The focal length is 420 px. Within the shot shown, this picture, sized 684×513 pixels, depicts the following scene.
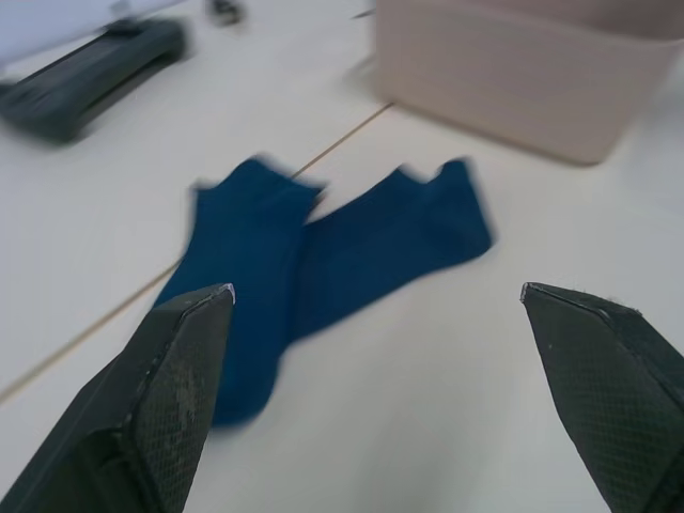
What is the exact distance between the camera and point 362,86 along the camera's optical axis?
40.9 cm

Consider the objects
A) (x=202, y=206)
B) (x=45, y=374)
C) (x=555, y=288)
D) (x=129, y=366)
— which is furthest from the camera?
(x=202, y=206)

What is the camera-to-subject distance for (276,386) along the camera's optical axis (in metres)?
0.207

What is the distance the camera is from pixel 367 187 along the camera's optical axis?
0.998 ft

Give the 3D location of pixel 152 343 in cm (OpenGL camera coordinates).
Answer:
(-3.0, -1.4, -6.7)

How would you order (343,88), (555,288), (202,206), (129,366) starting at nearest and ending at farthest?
(129,366), (555,288), (202,206), (343,88)

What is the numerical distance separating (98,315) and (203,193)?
10.8 centimetres

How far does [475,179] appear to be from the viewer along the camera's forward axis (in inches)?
12.21

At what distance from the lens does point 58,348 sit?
220mm

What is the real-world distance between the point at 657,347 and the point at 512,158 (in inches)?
11.67

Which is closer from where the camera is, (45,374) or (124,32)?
(45,374)

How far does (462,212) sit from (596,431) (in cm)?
21.8

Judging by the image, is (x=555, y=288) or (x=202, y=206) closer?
(x=555, y=288)

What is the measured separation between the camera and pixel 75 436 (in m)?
0.054

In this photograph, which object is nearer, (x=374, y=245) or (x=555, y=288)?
(x=555, y=288)

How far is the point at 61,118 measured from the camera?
34.1 centimetres

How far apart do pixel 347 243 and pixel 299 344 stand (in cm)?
7.7

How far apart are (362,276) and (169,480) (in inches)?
7.71

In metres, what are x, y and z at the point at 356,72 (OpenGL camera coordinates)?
(0.015, 0.187, -0.428)

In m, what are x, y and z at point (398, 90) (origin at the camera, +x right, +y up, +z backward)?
(0.049, 0.144, -0.365)

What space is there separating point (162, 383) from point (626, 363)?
72 mm

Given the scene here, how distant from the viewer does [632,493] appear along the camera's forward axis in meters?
0.063

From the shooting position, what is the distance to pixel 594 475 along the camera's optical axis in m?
0.074
